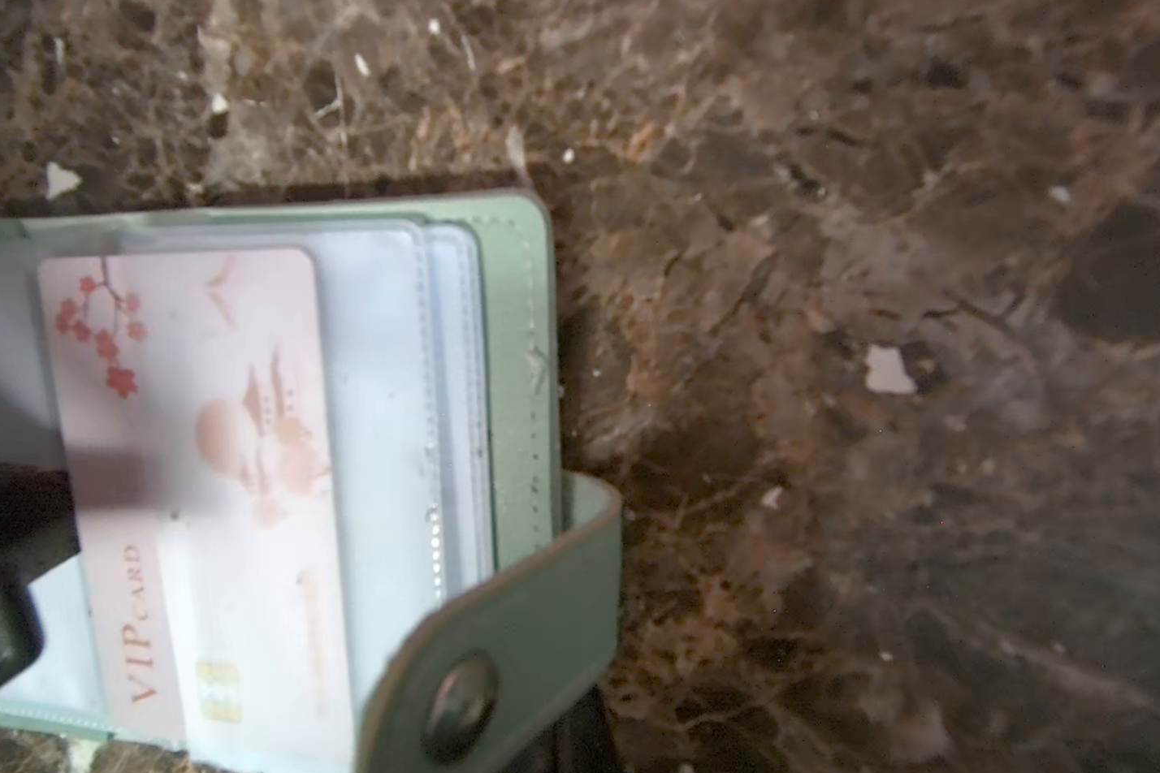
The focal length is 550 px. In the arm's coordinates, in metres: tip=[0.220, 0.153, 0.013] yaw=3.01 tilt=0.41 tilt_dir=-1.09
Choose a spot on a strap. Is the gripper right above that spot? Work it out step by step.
Strap: pixel (502, 652)
Spot straight below the gripper: (550, 668)
Gap right in the picture ≈ 0.003 m
Gap up in the picture ≈ 0.026 m
Picture right, in the arm's axes = (cos(yaw), sin(yaw)) = (cos(3.01), sin(3.01)) = (-0.991, 0.131)
Picture up, in the arm's axes = (-sin(yaw), cos(yaw)) = (-0.131, -0.991)
Move = gap right * picture right + gap up * picture up = 0.003 * (-0.991, 0.131) + 0.026 * (-0.131, -0.991) = (-0.006, -0.025) m
Target = tip + move = (0.220, 0.153) + (-0.006, -0.025) = (0.214, 0.128) m
Distance to move = sqrt((-0.006)^2 + (-0.025)^2) = 0.026 m
Lined up (within 0.02 m)? 0.026 >= 0.02, so no
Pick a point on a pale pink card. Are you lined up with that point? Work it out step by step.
Pale pink card: pixel (196, 456)
Spot straight below the gripper: (550, 668)
Gap right in the picture ≈ -0.060 m
Gap up in the picture ≈ 0.036 m
Picture right, in the arm's axes = (cos(yaw), sin(yaw)) = (cos(3.01), sin(3.01)) = (-0.991, 0.131)
Picture up, in the arm's axes = (-sin(yaw), cos(yaw)) = (-0.131, -0.991)
Move = gap right * picture right + gap up * picture up = -0.060 * (-0.991, 0.131) + 0.036 * (-0.131, -0.991) = (0.055, -0.044) m
Target = tip + move = (0.220, 0.153) + (0.055, -0.044) = (0.275, 0.109) m
Distance to move = sqrt(0.055^2 + (-0.044)^2) = 0.070 m
Lined up (within 0.02 m)? 0.070 >= 0.02, so no
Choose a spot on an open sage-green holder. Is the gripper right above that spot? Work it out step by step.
Open sage-green holder: pixel (519, 308)
Spot straight below the gripper: (550, 668)
Gap right in the picture ≈ -0.003 m
Gap up in the picture ≈ 0.060 m
Picture right, in the arm's axes = (cos(yaw), sin(yaw)) = (cos(3.01), sin(3.01)) = (-0.991, 0.131)
Picture up, in the arm's axes = (-sin(yaw), cos(yaw)) = (-0.131, -0.991)
Move = gap right * picture right + gap up * picture up = -0.003 * (-0.991, 0.131) + 0.060 * (-0.131, -0.991) = (-0.005, -0.060) m
Target = tip + move = (0.220, 0.153) + (-0.005, -0.060) = (0.215, 0.093) m
Distance to move = sqrt((-0.005)^2 + (-0.060)^2) = 0.060 m
Lined up (within 0.02 m)? 0.060 >= 0.02, so no
